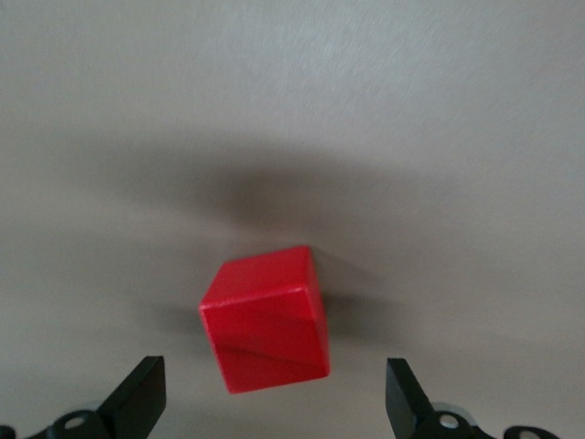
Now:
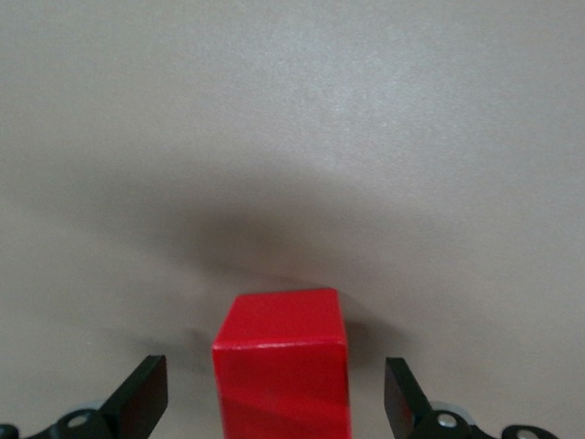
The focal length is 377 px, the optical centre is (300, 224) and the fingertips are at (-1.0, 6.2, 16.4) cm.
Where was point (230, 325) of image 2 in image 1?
[215, 287]
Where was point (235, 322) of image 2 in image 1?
[221, 283]
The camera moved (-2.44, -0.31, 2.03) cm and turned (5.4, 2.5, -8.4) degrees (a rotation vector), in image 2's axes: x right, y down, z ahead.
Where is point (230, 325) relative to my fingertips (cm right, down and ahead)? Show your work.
Match in image 1: (215, 287)
Lens distortion: small
With the camera's turn undone = (215, 287) rotated by (-5.4, -2.5, 8.4) degrees = (185, 310)
Disparity in x = 185 - 230 = -45 px
Pixels from centre = 185 - 300 = -115 px
Depth = (focal length * move right - pixels from centre * move ahead) / disparity = (377 * (-2.44) - (-115) * 2.03) / (-45) = (-919.88 - (-233.45)) / (-45) = -686.43 / (-45) = 15.3 cm
Right of the camera = (x - centre x) * depth / focal length = (230 - 300) * 15.3 / 377 = -2.8 cm
Down from the camera = (y - centre y) * depth / focal length = (325 - 224) * 15.3 / 377 = 4.1 cm
From the fingertips = (right, down, depth) - fingertips = (-2.8, 4.1, 15.3) - (-1.0, 6.2, 16.4) = (-1.8, -2.1, -1.1) cm
If I closed now, would that point be between the fingertips? no
